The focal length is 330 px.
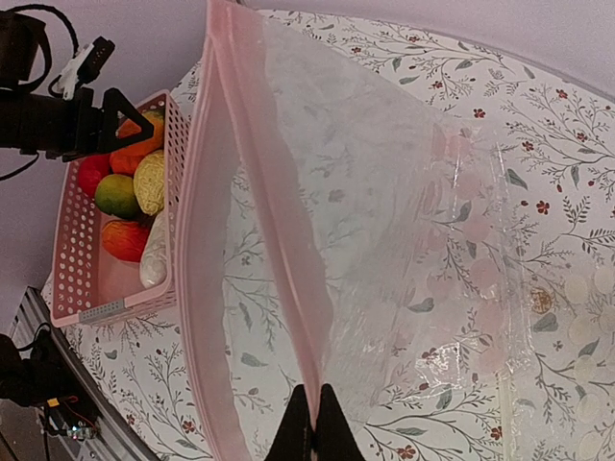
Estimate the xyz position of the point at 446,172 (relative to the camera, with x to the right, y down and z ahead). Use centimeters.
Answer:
(15.3, -6.3, 34.0)

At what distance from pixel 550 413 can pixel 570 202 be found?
0.226 m

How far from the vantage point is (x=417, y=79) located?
0.400 meters

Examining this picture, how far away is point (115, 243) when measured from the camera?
0.369 meters

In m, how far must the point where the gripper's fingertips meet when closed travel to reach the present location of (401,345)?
0.220

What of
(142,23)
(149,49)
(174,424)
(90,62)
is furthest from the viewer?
(149,49)

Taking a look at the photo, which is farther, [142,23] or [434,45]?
[142,23]

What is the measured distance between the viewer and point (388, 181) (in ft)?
1.170

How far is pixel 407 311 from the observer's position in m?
0.298

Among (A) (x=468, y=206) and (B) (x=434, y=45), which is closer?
(A) (x=468, y=206)

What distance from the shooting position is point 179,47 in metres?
0.561

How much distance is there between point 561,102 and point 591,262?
0.225 meters

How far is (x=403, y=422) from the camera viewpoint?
0.849ft

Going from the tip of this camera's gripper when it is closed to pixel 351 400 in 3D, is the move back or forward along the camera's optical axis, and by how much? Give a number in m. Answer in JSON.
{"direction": "forward", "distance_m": 0.186}

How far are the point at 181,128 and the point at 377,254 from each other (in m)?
0.312

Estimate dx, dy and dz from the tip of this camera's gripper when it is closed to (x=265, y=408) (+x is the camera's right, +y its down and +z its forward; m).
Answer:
(-0.045, 0.130, 0.202)

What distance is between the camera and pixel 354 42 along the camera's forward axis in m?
0.458

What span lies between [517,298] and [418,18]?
44.7cm

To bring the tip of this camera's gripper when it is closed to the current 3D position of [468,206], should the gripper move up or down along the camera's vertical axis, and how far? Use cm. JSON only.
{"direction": "up", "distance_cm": 7.5}

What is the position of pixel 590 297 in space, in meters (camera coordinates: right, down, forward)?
(0.290, 0.071, 0.245)

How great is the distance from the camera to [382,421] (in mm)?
264

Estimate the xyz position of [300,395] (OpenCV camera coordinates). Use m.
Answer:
(-0.002, 0.046, 0.083)

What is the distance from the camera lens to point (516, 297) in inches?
10.71

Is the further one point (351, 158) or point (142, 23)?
point (142, 23)

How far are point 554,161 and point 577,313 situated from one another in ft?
0.582

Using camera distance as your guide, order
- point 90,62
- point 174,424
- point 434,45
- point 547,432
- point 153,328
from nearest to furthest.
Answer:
1. point 547,432
2. point 90,62
3. point 174,424
4. point 153,328
5. point 434,45

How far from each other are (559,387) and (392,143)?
1.072 feet
